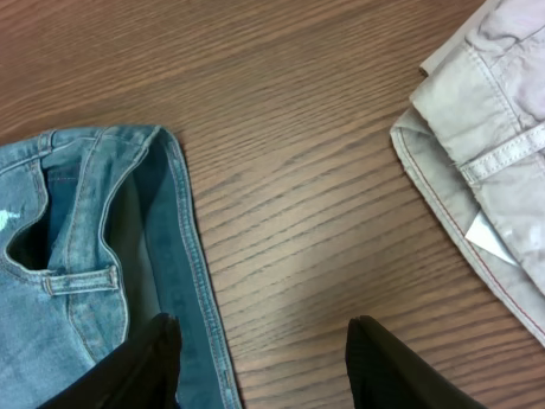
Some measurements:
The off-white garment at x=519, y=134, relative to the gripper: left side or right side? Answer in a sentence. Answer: In this image, the off-white garment at x=519, y=134 sits on the gripper's right.
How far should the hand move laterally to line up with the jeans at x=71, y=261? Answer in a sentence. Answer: The side-to-side move that centers the gripper on the jeans at x=71, y=261 is 0.124m left.
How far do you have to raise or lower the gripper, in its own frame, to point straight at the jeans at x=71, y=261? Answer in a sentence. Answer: In the gripper's own frame, the vertical correction needed to align with the jeans at x=71, y=261 is 0.072m down.
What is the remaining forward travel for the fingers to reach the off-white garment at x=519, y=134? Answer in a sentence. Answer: The along-axis distance from the fingertips to the off-white garment at x=519, y=134 works out to 0.125m.
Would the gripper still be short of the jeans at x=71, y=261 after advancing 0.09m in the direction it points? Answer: yes
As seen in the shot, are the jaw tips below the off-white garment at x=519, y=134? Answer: Yes.
